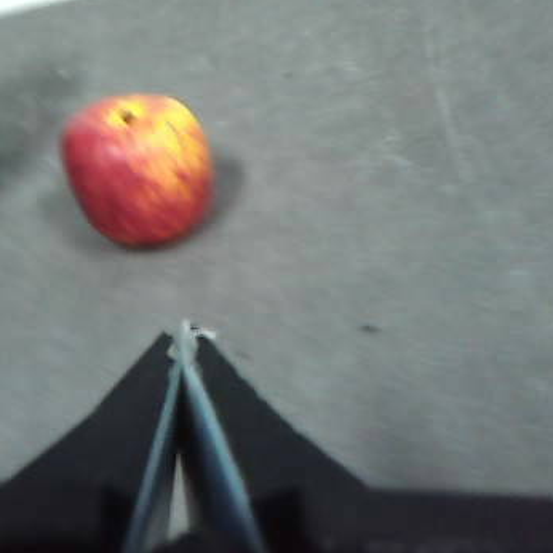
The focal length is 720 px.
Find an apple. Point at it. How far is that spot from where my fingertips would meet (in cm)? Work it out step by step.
Where the fingertips would meet: pixel (195, 381), depth ≈ 12.3 cm
Apple: pixel (133, 147), depth ≈ 33.3 cm
Forward = object depth − fingertip depth = 33.3 − 12.3 = 21.0 cm
Right of the fingertips ≈ -2.7 cm
Down from the fingertips ≈ -5.8 cm
Distance = √(forward² + right² + down²) = √(21.0² + (-2.7)² + (-5.8)²) = 22.0 cm
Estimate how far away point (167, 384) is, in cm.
10.5
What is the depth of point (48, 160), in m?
0.467
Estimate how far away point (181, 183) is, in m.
0.343
